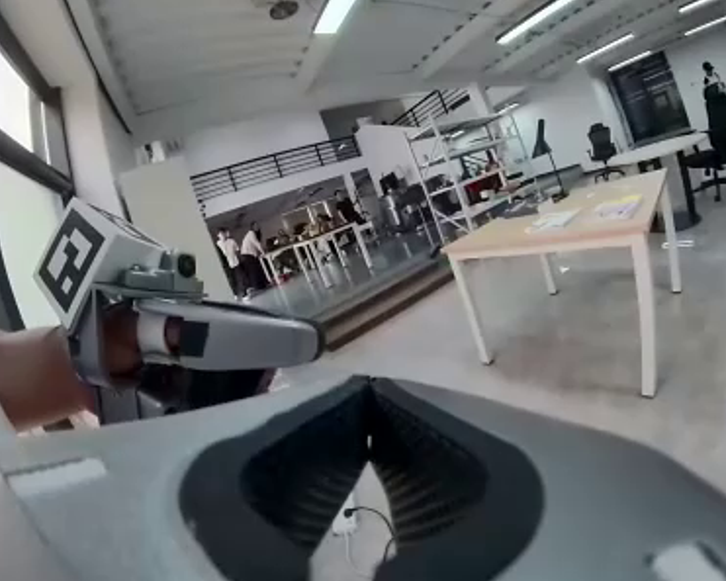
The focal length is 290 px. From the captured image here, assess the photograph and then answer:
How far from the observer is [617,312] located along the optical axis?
59.52 inches

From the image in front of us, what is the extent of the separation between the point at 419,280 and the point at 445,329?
1307 millimetres

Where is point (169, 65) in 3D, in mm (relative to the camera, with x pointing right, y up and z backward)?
(-1689, 1843, -1792)

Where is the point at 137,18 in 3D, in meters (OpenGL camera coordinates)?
(-1.547, 1.734, -1.166)

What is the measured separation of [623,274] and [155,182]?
3.302m

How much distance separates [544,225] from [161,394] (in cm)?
137.0

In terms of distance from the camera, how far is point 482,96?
419.6cm

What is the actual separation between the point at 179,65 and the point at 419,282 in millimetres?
3404

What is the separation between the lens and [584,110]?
457.9 cm

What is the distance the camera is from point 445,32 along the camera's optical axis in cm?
272.0

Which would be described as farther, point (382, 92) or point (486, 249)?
point (382, 92)

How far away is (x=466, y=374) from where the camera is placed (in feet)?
5.689

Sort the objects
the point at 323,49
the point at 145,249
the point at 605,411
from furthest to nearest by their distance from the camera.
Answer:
1. the point at 323,49
2. the point at 605,411
3. the point at 145,249

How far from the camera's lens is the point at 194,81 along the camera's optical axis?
7.108 ft

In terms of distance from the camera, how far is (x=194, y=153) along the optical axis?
450.5 cm

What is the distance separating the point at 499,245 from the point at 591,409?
836 mm

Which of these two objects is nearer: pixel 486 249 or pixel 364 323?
pixel 486 249

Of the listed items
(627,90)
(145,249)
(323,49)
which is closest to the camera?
(145,249)

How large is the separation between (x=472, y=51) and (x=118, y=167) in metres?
4.795

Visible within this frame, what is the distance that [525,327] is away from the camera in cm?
188.0

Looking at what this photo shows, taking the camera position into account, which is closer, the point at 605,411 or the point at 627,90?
the point at 605,411

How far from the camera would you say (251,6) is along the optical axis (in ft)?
4.927

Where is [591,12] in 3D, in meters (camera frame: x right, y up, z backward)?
(3.444, 3.911, -2.462)
